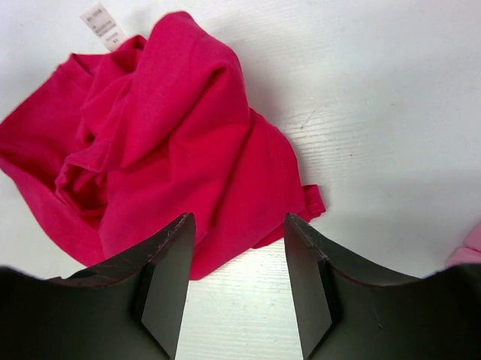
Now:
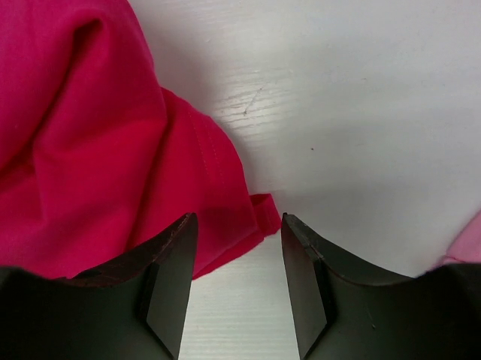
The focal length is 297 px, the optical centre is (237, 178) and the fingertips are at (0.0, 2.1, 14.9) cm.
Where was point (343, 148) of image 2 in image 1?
[375, 155]
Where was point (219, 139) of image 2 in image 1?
[282, 144]
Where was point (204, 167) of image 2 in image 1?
[271, 160]
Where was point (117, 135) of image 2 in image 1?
[219, 133]
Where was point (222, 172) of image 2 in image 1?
[283, 164]
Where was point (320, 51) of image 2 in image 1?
[359, 84]
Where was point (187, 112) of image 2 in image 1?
[263, 123]
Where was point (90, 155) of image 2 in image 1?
[201, 144]
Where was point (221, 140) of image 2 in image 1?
[283, 144]
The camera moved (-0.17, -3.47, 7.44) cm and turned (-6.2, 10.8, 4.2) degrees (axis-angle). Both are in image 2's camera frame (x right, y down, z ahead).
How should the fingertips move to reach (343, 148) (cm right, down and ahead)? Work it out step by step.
Same point in image 1: (375, 155)
Lens distortion: small
Corrected for the turn = (375, 155) rotated by (6.2, -10.8, -4.2) degrees = (310, 117)
Parallax in x = 310 - 343 = -33 px
Pixels from centre = 310 - 237 = 73 px
Depth = (focal length * move right - pixels from centre * move ahead) / parallax = (297 * (-0.17) - 73 * 7.44) / (-33) = (-50.49 - 543.12) / (-33) = -593.61 / (-33) = 18.0 cm
Right of the camera = (x - centre x) * depth / focal length = (343 - 237) * 18.0 / 297 = 6.4 cm
Down from the camera = (y - centre y) * depth / focal length = (148 - 178) * 18.0 / 297 = -1.8 cm
Offset = (right, down, depth) - fingertips = (6.4, -1.8, 18.0) - (0.0, 2.1, 14.9) = (6.4, -3.9, 3.1) cm
Between the fingers? no
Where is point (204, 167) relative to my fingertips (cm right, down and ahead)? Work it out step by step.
Same point in image 1: (271, 160)
Lens distortion: small
Corrected for the turn = (271, 160) rotated by (6.2, -10.8, -4.2) degrees = (212, 127)
Parallax in y = 127 - 167 = -40 px
Pixels from centre = 127 - 178 = -51 px
Depth = (focal length * move down - pixels from centre * move ahead) / parallax = (297 * (-3.47) - (-51) * 7.44) / (-40) = (-1030.59 - (-379.44)) / (-40) = -651.15 / (-40) = 16.3 cm
Right of the camera = (x - centre x) * depth / focal length = (204 - 237) * 16.3 / 297 = -1.8 cm
Down from the camera = (y - centre y) * depth / focal length = (167 - 178) * 16.3 / 297 = -0.6 cm
Offset = (right, down, depth) - fingertips = (-1.8, -0.6, 16.3) - (0.0, 2.1, 14.9) = (-1.8, -2.7, 1.4) cm
Between the fingers? no
